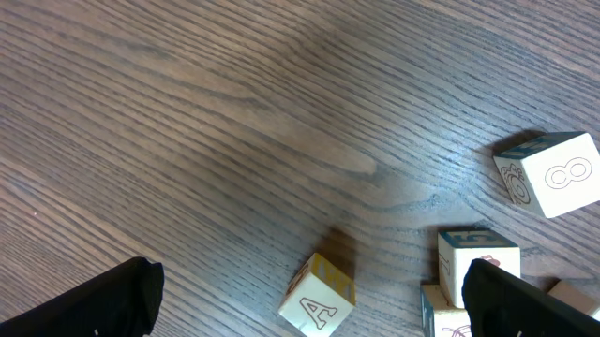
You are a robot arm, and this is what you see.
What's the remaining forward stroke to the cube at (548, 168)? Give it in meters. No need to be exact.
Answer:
Approx. 0.05 meters.
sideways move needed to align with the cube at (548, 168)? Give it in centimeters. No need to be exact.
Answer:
11 centimeters right.
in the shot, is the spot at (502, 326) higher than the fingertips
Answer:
No.
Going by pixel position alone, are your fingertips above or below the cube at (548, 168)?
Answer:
Below.
